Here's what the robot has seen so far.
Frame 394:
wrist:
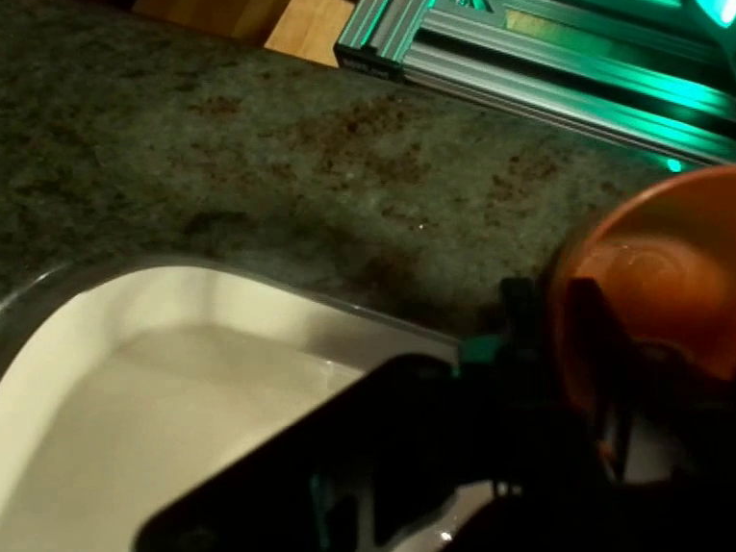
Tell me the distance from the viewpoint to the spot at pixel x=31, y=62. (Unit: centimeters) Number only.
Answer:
30.0
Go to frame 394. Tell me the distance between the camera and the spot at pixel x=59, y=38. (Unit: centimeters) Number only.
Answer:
30.2
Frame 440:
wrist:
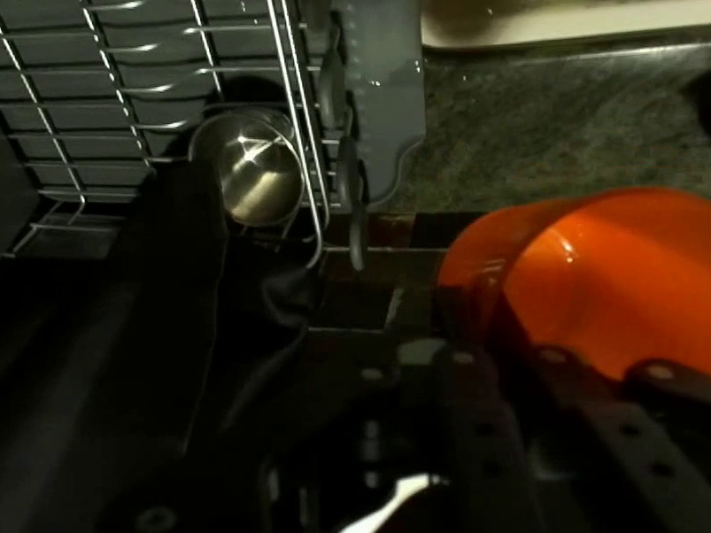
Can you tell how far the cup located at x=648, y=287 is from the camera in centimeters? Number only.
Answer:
19.2
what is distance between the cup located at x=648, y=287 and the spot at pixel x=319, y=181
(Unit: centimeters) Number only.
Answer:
32.3
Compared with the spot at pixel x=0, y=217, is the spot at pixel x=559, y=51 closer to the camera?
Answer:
yep
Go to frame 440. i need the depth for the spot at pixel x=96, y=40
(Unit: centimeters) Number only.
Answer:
50.0
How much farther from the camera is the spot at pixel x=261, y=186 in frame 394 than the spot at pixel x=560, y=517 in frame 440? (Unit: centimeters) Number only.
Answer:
17.7
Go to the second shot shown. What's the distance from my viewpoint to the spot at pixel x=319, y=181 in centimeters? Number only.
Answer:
48.7
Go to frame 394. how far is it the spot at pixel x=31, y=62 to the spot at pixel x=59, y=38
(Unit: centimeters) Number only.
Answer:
1.5
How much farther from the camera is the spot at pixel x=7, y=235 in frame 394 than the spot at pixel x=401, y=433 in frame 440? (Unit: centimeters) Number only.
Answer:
15.4
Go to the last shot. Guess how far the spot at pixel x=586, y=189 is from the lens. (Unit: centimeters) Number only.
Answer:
53.4
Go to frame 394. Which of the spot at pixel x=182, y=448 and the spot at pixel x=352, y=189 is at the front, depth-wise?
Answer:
spot at pixel x=352, y=189
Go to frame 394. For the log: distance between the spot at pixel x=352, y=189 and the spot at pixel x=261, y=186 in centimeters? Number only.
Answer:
3.5
